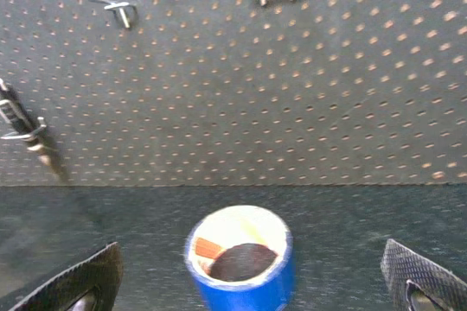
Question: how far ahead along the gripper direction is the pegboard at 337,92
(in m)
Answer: 0.226

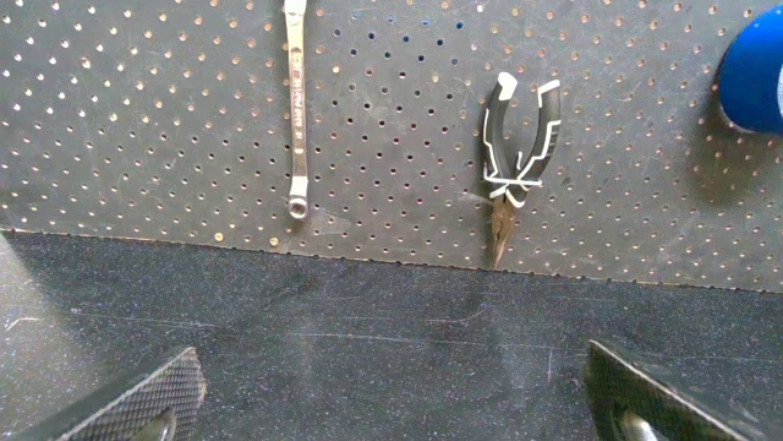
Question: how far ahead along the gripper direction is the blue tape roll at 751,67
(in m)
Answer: 0.248

